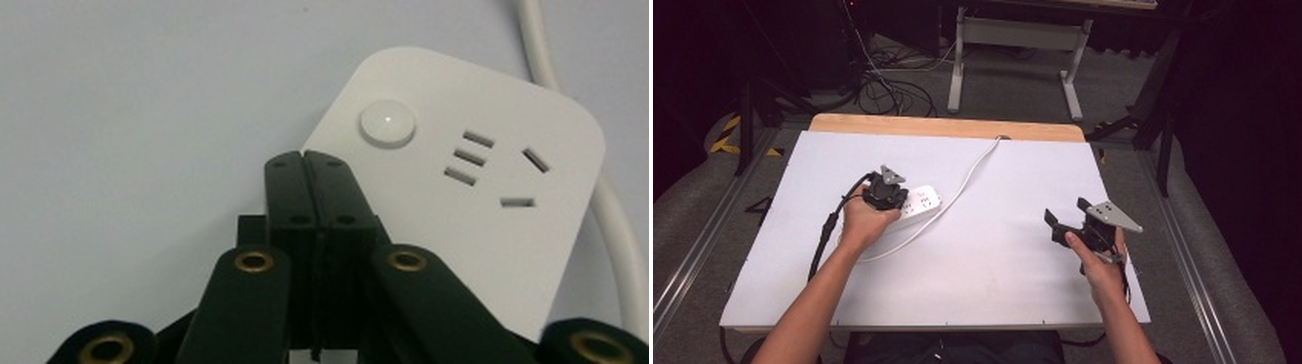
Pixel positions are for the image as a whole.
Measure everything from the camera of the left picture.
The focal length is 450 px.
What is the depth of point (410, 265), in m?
0.078
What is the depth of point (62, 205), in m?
0.158
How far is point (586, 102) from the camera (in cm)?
15.7
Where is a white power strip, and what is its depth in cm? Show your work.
Location: (474, 205)
Edges: (352, 77), (575, 239)
Size in the image = sqrt((575 - 352)**2 + (239 - 77)**2) = 276 px
Actual size ~ 7.1 cm
Distance from the camera = focal length * actual size / size in the image = 450 * 7.1 / 276 = 11.6 cm
